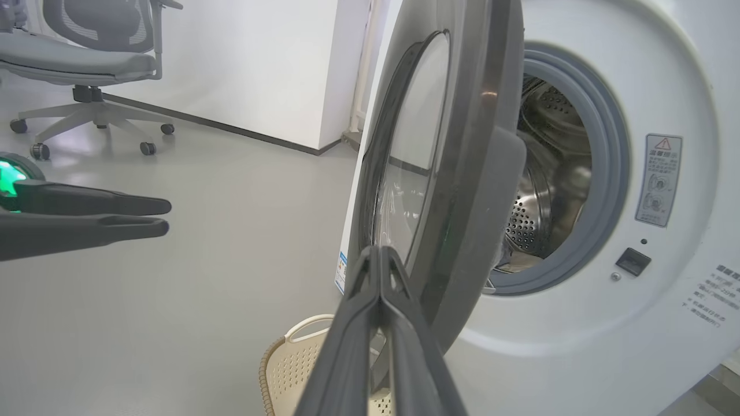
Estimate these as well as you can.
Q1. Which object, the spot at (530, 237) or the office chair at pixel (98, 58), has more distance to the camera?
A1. the office chair at pixel (98, 58)

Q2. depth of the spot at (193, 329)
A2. 0.59 m

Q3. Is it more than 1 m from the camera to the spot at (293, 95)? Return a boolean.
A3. true

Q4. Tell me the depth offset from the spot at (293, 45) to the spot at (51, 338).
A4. -0.99 m

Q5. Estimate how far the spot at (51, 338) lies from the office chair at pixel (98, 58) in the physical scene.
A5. 1.18 m

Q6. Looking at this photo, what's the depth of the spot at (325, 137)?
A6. 1.72 m

